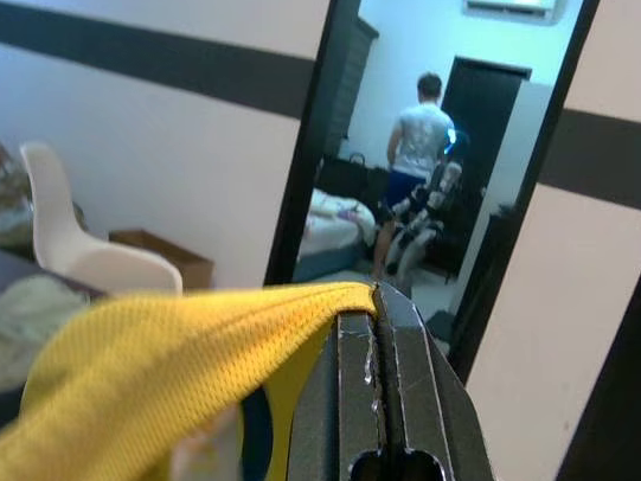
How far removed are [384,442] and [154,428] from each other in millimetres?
52

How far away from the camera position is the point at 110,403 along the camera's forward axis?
99 mm

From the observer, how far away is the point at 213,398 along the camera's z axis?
0.094 m

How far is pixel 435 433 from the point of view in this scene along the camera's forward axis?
0.067 metres

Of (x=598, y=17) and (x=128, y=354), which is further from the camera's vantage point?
(x=598, y=17)

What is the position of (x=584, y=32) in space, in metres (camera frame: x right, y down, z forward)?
(0.657, -0.517, 1.149)

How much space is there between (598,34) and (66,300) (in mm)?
1269

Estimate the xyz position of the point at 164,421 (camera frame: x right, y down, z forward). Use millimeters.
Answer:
(-31, 36, 96)

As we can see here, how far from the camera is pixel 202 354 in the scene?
95mm

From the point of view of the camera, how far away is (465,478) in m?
0.062

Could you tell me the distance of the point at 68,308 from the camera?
1.794 feet

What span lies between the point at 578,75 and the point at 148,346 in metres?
1.333

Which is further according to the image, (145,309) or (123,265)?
(123,265)

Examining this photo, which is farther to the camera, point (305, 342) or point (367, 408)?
point (305, 342)

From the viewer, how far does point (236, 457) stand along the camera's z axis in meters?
0.121

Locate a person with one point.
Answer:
(415,147)

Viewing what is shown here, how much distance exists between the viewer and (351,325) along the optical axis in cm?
8.7

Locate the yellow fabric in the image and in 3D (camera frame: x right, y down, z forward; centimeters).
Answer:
(178,350), at (-2.8, 2.2, 9.6)
